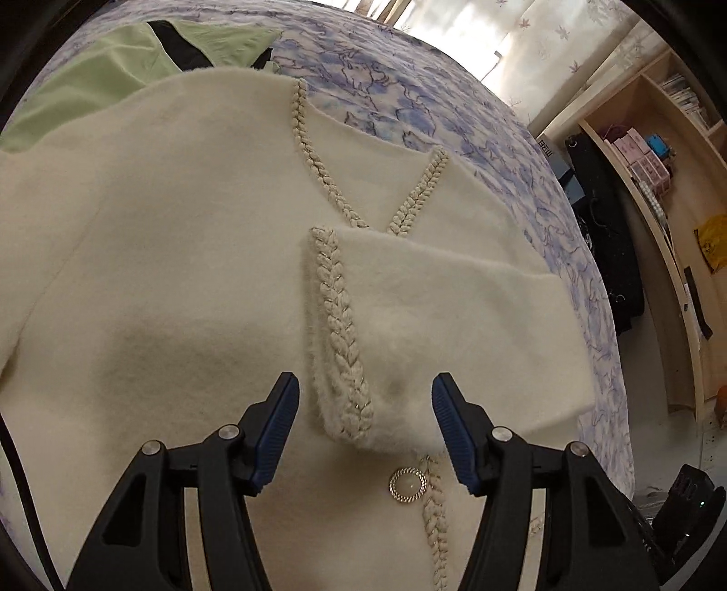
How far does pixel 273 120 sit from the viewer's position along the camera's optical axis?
0.18 meters

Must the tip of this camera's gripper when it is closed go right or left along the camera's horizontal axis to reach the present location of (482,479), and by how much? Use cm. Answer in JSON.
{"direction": "right", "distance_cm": 3.4}

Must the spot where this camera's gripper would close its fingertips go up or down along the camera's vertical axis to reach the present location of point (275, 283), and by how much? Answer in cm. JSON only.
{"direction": "up", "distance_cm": 4.8}

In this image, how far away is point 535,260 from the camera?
31.4 centimetres

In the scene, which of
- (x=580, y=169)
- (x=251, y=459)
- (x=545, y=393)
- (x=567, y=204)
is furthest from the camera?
(x=580, y=169)

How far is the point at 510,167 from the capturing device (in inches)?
16.64

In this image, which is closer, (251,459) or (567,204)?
(251,459)

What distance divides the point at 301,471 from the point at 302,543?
41 mm

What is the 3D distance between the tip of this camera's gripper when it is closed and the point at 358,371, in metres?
0.006

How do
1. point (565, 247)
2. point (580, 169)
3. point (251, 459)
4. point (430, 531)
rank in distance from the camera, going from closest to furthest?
point (251, 459) < point (430, 531) < point (565, 247) < point (580, 169)

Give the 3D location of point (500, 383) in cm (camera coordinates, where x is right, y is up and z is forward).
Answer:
(10.4, -5.6, 18.6)

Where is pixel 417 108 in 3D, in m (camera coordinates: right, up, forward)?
(0.085, 0.303, 0.339)

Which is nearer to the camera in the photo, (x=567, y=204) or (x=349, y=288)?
(x=349, y=288)

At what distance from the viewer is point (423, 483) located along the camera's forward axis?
0.14m

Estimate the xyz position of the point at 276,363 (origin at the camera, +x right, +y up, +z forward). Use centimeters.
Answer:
(-4.2, -2.7, 13.3)

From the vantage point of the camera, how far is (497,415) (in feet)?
0.57

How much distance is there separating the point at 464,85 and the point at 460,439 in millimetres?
842

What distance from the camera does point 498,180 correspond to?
36.4 cm

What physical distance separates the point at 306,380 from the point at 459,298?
0.395ft

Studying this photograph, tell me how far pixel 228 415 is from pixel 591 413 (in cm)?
44.5

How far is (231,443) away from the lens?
68 mm

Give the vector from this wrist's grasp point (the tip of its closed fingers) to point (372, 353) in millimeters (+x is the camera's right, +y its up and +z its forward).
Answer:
(6, 12, 10)

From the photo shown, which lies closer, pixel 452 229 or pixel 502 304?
pixel 502 304

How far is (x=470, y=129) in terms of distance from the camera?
40.1 centimetres

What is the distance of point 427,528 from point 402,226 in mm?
214

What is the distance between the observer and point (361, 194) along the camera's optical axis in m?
0.21

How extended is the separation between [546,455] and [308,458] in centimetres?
10.4
